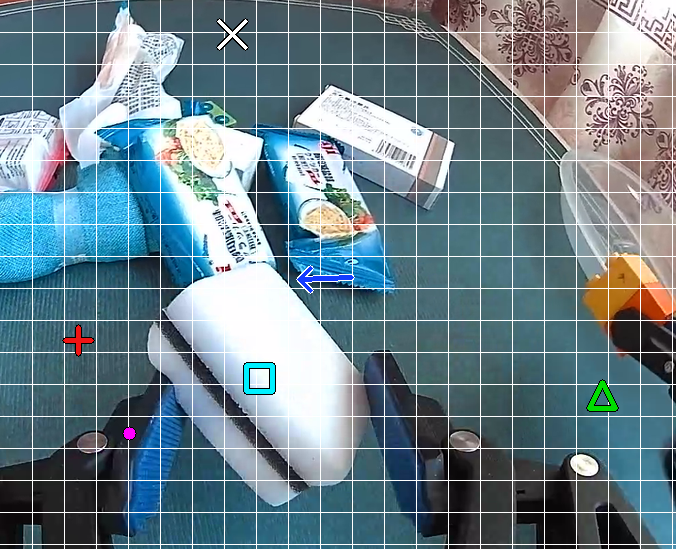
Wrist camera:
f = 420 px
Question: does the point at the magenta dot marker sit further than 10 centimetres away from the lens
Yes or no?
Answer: No.

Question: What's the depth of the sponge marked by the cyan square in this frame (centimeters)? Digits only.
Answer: 9.5

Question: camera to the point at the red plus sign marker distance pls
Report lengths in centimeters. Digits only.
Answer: 15.2

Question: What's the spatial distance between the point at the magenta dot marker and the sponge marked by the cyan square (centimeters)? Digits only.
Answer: 3.3

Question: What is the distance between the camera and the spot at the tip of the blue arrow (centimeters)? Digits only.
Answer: 20.6

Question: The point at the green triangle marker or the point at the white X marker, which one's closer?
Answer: point at the green triangle marker

